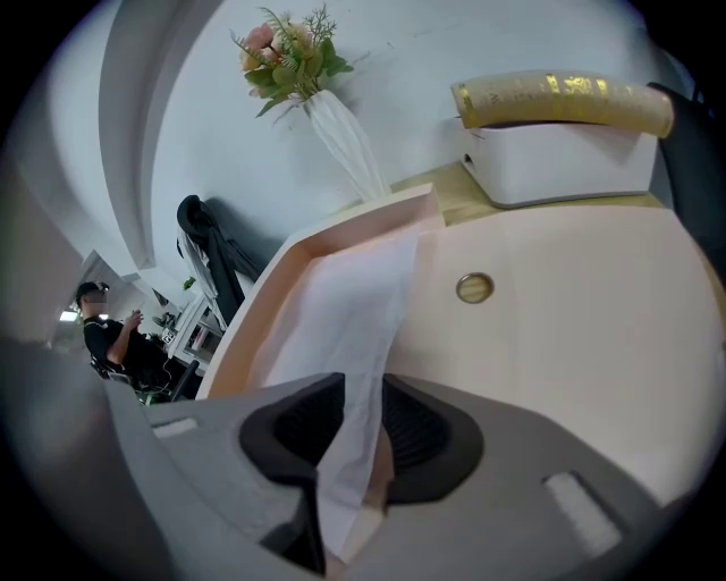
> how far between the spot at (377, 263) and the spot at (289, 267)
Measure in centimetres. Format: JSON
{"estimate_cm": 12.0}
> Between the sheet and the spot at (381, 137), which is further from where the shot was taken? Format: JSON
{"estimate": "spot at (381, 137)"}
> Range to the spot at (344, 233)? Measure in centimetres. Format: JSON
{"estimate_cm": 20.9}
